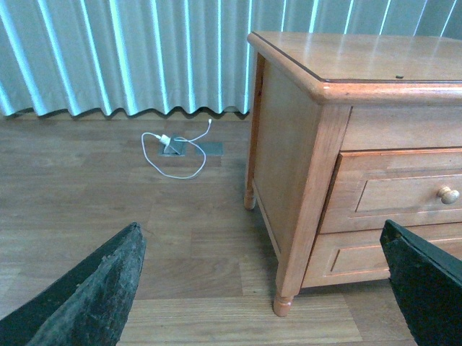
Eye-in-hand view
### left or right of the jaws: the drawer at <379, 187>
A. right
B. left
A. right

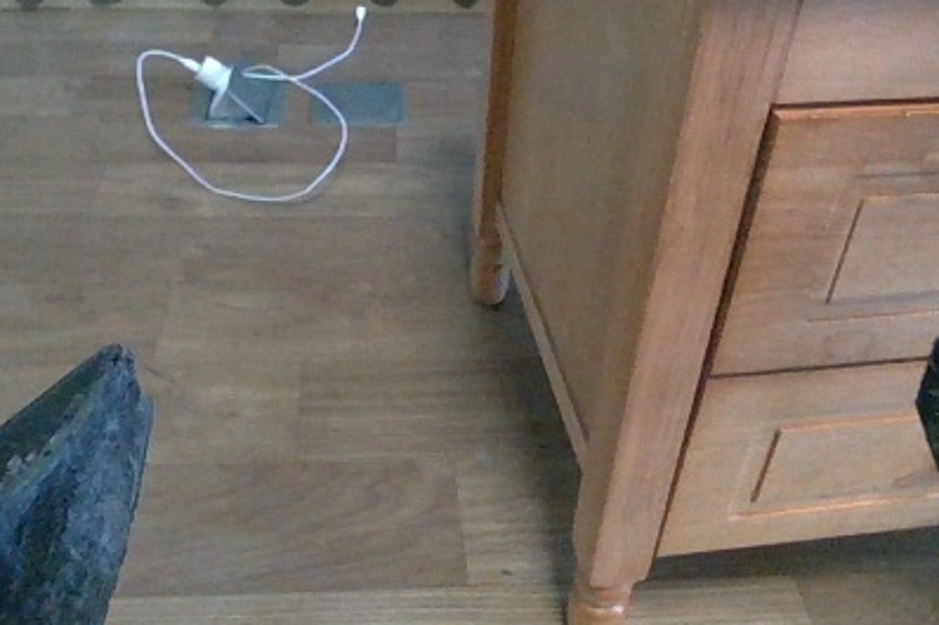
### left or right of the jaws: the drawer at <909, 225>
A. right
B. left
A. right

